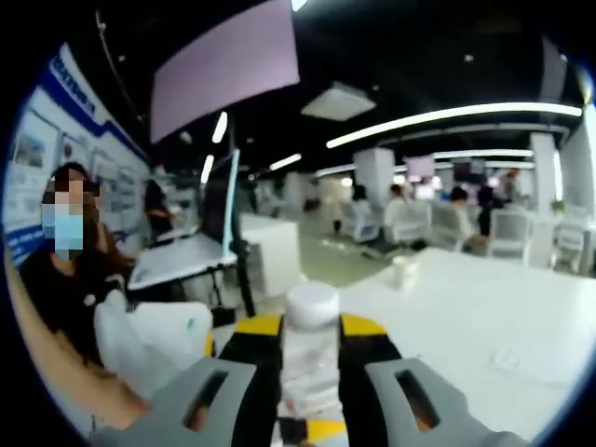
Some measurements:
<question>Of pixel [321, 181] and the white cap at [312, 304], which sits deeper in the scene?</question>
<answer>pixel [321, 181]</answer>
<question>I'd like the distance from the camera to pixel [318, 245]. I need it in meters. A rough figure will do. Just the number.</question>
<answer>4.0</answer>
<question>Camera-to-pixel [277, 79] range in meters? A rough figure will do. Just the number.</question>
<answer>0.3</answer>
